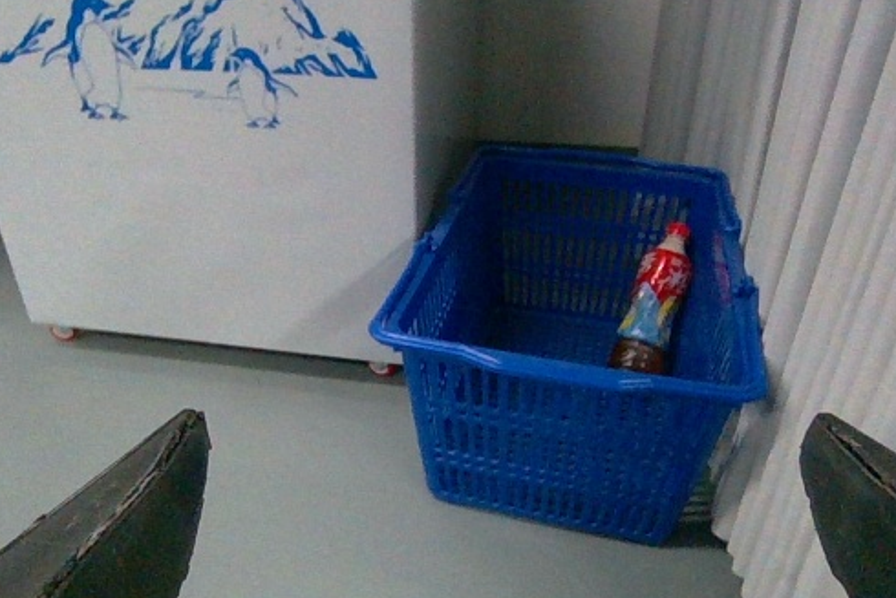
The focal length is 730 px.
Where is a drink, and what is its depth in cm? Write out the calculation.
Position in the image: (653, 300)
Edges: (633, 289), (681, 303)
Apparent size = √((681 - 633)² + (303 - 289)²) = 50 px
Physical size ≈ 5.4 cm
Distance = focal length · physical size / apparent size = 730 · 5.4 / 50 = 78.8 cm
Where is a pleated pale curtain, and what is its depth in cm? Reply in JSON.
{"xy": [876, 194], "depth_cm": 43.6}
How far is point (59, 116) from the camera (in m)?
0.760
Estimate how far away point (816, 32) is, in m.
0.513
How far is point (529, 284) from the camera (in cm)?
98.5
